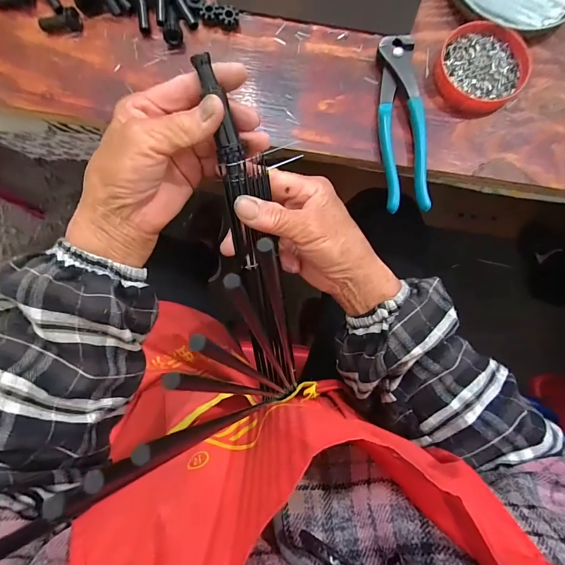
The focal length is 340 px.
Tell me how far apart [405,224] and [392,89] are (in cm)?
21.2

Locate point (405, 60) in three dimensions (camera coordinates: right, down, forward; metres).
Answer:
(0.113, -0.203, 0.310)

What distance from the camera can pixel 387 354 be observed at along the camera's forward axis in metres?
0.254

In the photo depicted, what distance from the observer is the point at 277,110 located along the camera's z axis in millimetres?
321

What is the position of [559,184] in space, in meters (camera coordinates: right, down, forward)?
(0.257, -0.091, 0.314)

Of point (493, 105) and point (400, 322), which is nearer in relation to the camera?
point (400, 322)

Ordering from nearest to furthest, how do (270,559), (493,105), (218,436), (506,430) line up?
(270,559), (218,436), (506,430), (493,105)

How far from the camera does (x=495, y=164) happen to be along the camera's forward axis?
0.314 metres

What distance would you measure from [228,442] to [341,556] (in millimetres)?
82

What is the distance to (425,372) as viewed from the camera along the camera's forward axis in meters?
0.266

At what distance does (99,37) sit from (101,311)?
0.289 m

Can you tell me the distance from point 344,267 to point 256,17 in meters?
0.272

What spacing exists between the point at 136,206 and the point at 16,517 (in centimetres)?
19.3

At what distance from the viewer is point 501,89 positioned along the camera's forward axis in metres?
0.319

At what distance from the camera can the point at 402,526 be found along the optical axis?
0.148m

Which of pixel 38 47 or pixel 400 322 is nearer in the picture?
pixel 400 322

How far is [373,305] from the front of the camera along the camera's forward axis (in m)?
0.277

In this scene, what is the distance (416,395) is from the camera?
278mm

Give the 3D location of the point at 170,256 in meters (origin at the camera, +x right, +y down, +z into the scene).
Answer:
(-0.212, -0.050, 0.639)

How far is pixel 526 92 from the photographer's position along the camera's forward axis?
0.327m

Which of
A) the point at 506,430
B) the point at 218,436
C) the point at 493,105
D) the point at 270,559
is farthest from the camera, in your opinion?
the point at 493,105

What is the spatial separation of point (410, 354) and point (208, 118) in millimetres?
220

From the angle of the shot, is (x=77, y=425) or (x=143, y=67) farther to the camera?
(x=143, y=67)
